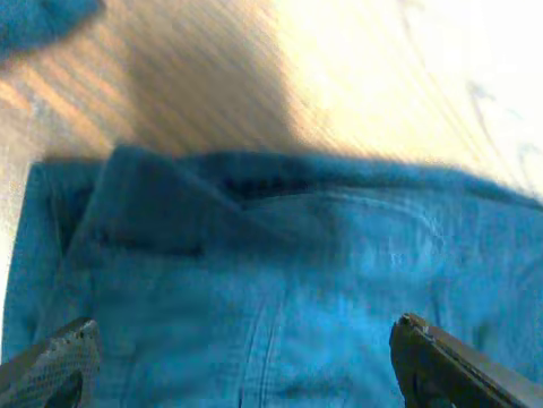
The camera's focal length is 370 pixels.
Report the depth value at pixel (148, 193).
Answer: Depth: 7.3 in.
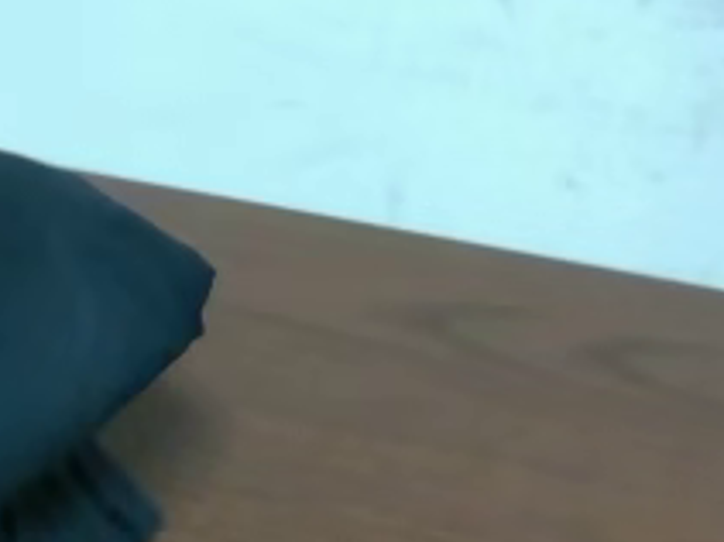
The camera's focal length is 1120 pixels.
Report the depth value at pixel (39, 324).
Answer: Depth: 11.1 in.
